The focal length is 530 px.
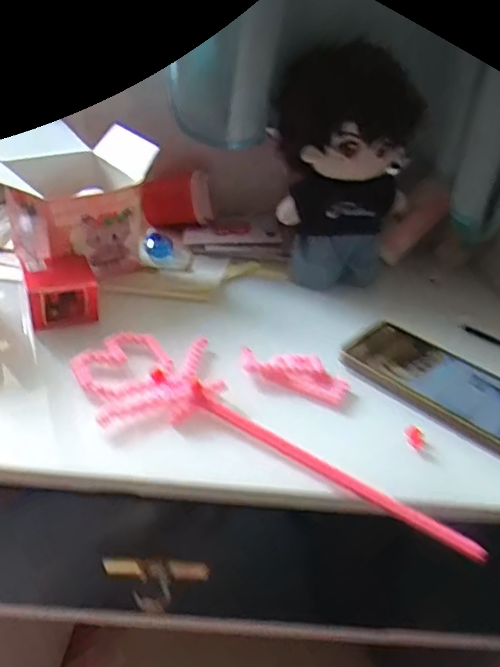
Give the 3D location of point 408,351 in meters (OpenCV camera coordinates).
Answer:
(0.132, 0.015, 0.445)

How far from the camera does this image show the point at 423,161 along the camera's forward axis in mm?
508

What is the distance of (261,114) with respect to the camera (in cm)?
49.3

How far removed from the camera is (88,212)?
1.500ft

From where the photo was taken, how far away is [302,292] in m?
0.55

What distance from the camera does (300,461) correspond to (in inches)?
13.55

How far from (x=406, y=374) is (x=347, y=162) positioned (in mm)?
191

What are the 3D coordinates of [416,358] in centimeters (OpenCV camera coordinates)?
(13.8, 2.0, 44.0)

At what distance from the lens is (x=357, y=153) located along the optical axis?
466 mm

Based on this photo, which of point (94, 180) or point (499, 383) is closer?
point (499, 383)

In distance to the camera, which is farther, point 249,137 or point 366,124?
point 249,137

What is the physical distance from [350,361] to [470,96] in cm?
25.2

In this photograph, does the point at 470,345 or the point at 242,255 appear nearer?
the point at 470,345

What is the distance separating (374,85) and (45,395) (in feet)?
1.31

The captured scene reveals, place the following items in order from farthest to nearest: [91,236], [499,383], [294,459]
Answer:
[91,236], [499,383], [294,459]

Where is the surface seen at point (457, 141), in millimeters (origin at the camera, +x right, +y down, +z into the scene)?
(192, -177, 493)

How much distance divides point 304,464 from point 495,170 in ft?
1.14

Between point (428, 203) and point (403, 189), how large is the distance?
1.15 inches

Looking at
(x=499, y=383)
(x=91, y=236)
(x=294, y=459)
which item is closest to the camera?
(x=294, y=459)

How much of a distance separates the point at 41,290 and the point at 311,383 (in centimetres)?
22.0

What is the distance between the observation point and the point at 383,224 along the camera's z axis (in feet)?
1.82

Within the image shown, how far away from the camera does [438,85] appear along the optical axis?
0.46 metres

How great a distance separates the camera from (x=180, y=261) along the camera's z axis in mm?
553
